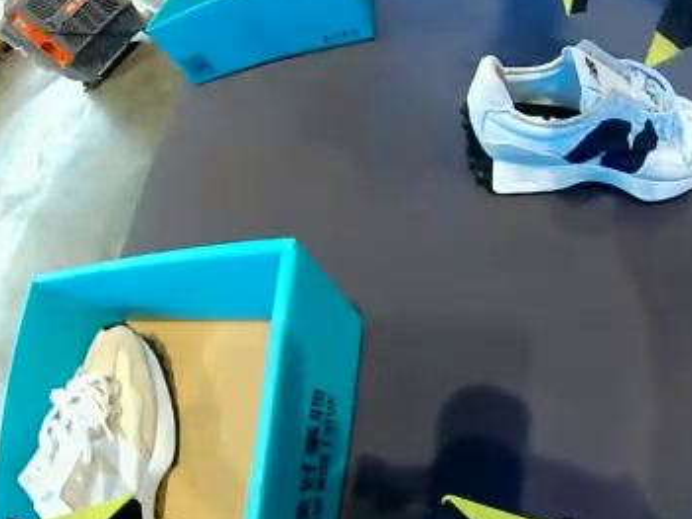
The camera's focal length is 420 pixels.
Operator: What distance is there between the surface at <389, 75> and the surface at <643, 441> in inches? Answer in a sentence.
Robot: The distance of the surface at <389, 75> from the surface at <643, 441> is about 18.7in.
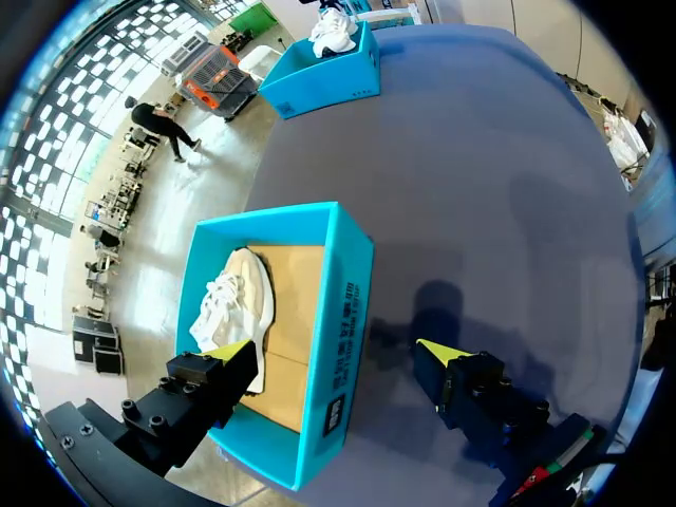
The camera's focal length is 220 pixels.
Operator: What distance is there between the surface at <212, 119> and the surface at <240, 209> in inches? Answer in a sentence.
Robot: The distance of the surface at <212, 119> from the surface at <240, 209> is about 112.1in.
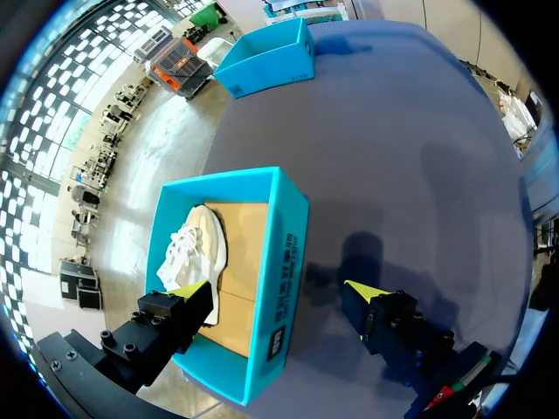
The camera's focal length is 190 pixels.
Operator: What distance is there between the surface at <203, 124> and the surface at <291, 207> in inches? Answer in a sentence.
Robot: The distance of the surface at <203, 124> from the surface at <291, 207> is about 93.3in.
